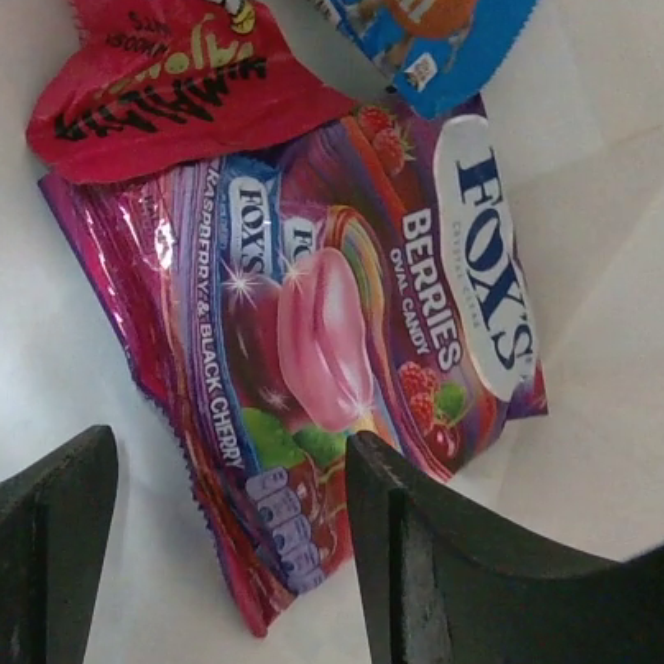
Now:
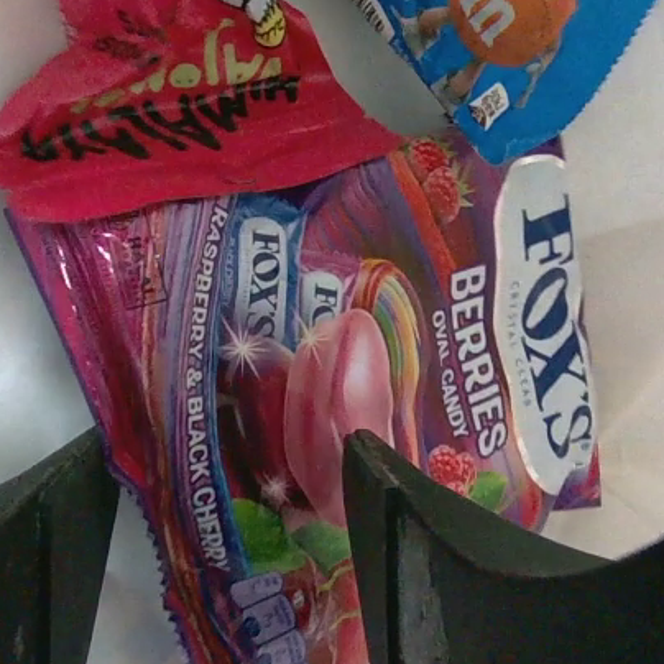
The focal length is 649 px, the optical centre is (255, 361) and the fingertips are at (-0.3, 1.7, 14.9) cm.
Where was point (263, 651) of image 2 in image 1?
[277, 533]
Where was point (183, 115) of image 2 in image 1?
[177, 96]
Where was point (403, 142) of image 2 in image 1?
[354, 107]
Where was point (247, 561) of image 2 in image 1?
[257, 459]
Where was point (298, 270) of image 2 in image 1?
[278, 217]
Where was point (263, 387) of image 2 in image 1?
[259, 314]
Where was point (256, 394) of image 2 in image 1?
[254, 320]
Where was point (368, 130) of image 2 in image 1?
[327, 96]
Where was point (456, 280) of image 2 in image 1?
[407, 222]
